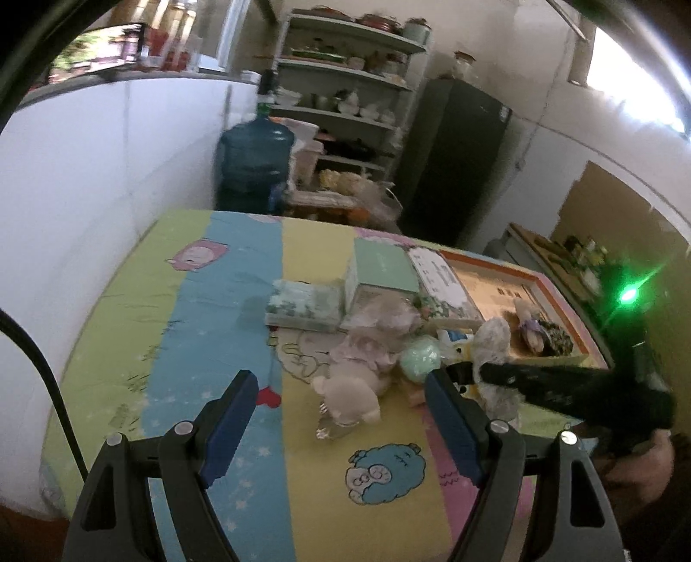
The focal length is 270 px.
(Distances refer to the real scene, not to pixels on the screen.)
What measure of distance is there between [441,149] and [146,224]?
1863mm

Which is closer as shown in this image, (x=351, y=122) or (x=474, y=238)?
(x=351, y=122)

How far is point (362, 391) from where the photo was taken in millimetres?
203

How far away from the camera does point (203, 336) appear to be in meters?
0.242

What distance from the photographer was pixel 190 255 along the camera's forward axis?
32.3 centimetres

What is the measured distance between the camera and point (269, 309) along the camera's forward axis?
0.257m

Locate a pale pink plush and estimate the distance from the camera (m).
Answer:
(350,396), 0.197 m

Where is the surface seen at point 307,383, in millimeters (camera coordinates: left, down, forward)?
(33, 74, 235)

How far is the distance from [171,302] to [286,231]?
0.725ft

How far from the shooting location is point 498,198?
1798 mm

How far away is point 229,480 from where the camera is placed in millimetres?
155

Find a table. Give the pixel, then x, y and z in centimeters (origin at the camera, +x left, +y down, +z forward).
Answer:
[182,329], at (16.8, 2.8, 24.0)

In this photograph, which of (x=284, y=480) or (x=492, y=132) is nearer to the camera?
(x=284, y=480)

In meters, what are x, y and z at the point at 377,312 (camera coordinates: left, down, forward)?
(-0.030, 0.009, 0.231)

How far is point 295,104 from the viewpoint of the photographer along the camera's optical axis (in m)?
1.430

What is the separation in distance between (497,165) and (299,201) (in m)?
1.850

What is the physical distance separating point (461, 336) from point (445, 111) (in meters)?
1.823

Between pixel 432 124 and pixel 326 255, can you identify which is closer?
pixel 326 255

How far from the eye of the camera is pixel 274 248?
1.223 feet
